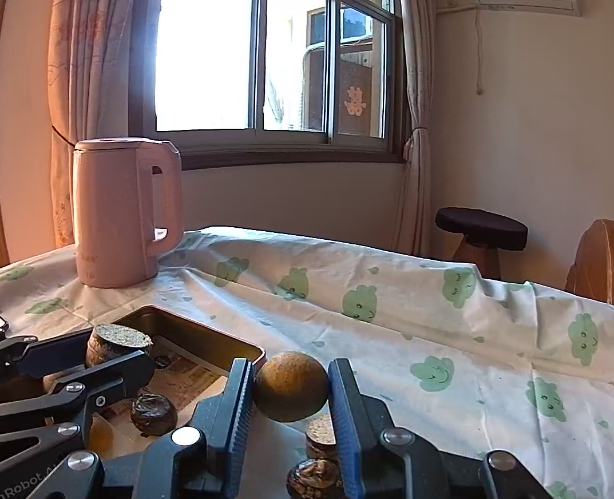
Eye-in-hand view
> Which is farther from the spot the photo was taken from, the surface at (397, 296) or the surface at (490, 403)?
surface at (397, 296)
> Which is farther from the spot the photo was taken from, the surface at (206, 80) or the surface at (166, 368)?
surface at (206, 80)
> Which is farther from the spot the photo was taken from, the surface at (477, 344) or the surface at (434, 53)?
surface at (434, 53)
> Guess how far the surface at (131, 336) is from the lens. Use inches.
6.3
> Find the real distance, not the image one, between the surface at (166, 368) and the surface at (490, 403). Use inches.
11.9
